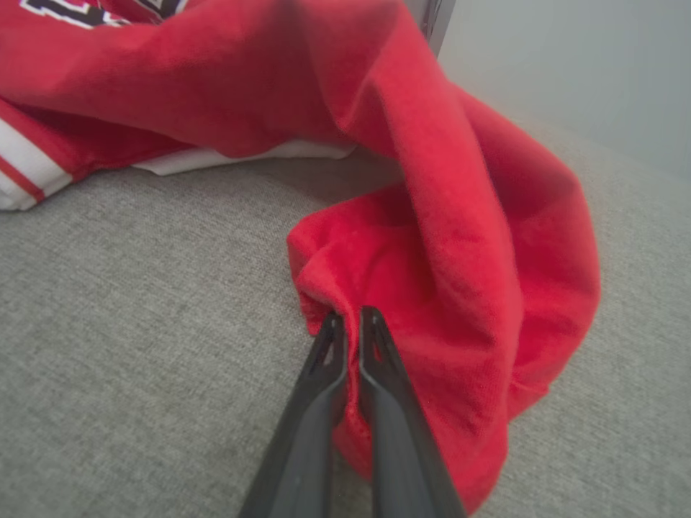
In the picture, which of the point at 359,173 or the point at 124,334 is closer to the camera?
the point at 124,334

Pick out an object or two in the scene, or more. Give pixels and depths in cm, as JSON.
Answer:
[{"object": "garment", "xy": [463, 216], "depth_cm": 8.0}]

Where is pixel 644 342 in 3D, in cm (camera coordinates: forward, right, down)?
(11.6, 10.2, 2.8)

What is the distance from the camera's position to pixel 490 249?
8.0cm

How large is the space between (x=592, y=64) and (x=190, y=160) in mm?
503

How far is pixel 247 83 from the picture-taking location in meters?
0.10

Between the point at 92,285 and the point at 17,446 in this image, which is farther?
the point at 92,285

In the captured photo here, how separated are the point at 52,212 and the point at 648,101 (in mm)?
578

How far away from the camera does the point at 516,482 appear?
0.08 meters

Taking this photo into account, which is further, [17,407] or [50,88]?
[50,88]

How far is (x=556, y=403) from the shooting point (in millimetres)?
97

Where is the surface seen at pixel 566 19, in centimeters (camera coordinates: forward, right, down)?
(42.0, 25.6, -27.8)

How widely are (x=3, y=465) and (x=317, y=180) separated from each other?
0.12 meters

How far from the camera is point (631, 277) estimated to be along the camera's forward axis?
13.6cm

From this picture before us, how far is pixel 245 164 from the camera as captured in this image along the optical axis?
0.468ft

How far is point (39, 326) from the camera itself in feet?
0.31

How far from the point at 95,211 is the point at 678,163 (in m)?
0.61

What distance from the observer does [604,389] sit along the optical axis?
10.2 cm
